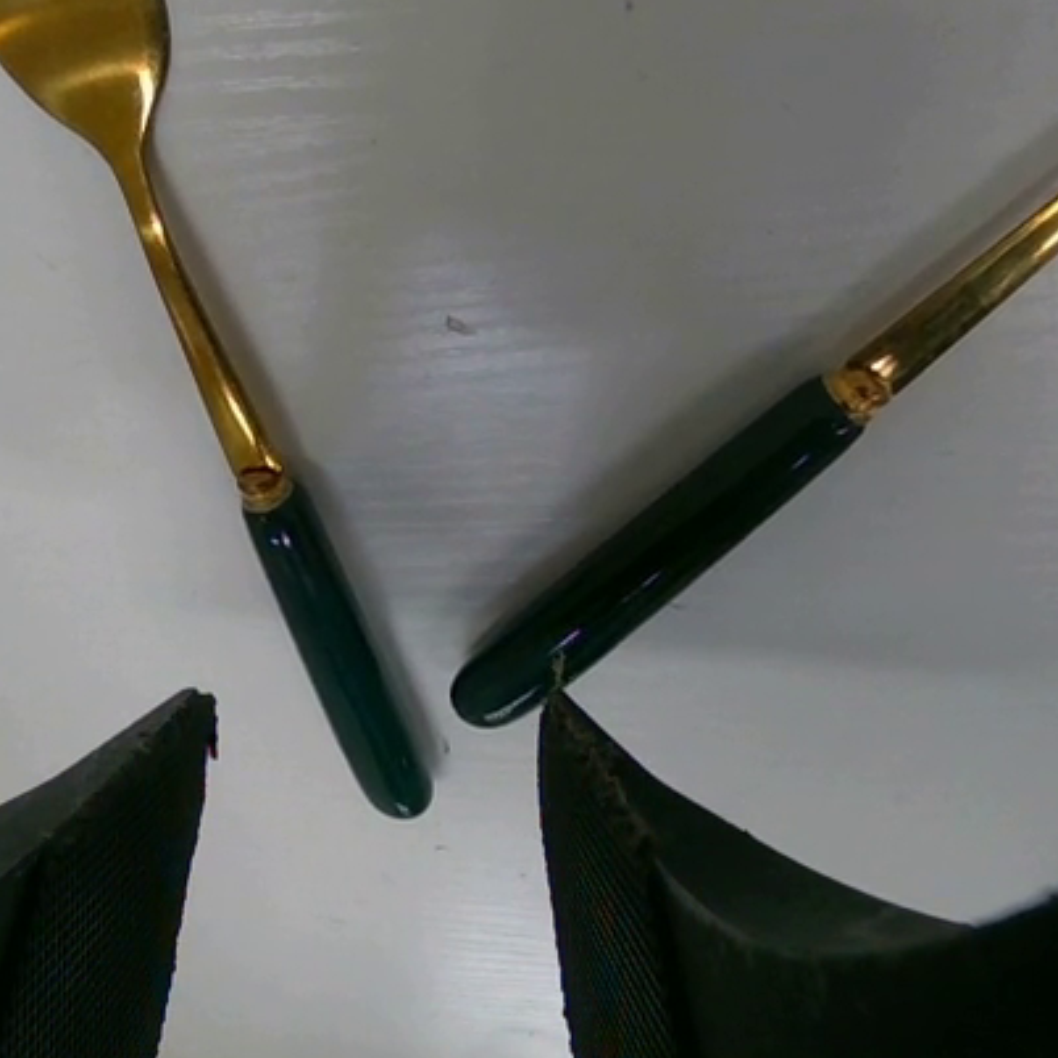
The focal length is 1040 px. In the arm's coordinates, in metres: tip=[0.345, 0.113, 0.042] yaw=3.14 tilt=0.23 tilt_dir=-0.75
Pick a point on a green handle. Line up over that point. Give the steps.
Green handle: pixel (317, 601)
Going straight down, the gripper lands at: (404, 571)
Error right in the picture ≈ -0.013 m
Error up in the picture ≈ -0.001 m
Picture right, in the arm's axes = (cos(yaw), sin(yaw)) = (cos(3.14), sin(3.14)) = (-1.000, 0.002)
Picture up, in the arm's axes = (-sin(yaw), cos(yaw)) = (-0.002, -1.000)
Move = error right × picture right + error up × picture up = -0.013 × (-1.000, 0.002) + (-0.001) × (-0.002, -1.000) = (0.013, 0.001) m
Target = tip + move = (0.345, 0.113) + (0.013, 0.001) = (0.358, 0.114) m
Length of the move = √(0.013² + 0.001²) = 0.013 m
Already lined up (within 0.02 m)? 0.013 < 0.02, so yes
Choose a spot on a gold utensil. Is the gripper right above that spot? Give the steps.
Gold utensil: pixel (72, 22)
Going straight down, the gripper lands at: (404, 571)
Error right in the picture ≈ -0.038 m
Error up in the picture ≈ 0.083 m
Picture right, in the arm's axes = (cos(yaw), sin(yaw)) = (cos(3.14), sin(3.14)) = (-1.000, 0.002)
Picture up, in the arm's axes = (-sin(yaw), cos(yaw)) = (-0.002, -1.000)
Move = error right × picture right + error up × picture up = -0.038 × (-1.000, 0.002) + 0.083 × (-0.002, -1.000) = (0.038, -0.083) m
Target = tip + move = (0.345, 0.113) + (0.038, -0.083) = (0.383, 0.030) m
Length of the move = √(0.038² + (-0.083)²) = 0.091 m
Lined up (within 0.02 m)? 0.091 ≥ 0.02, so no
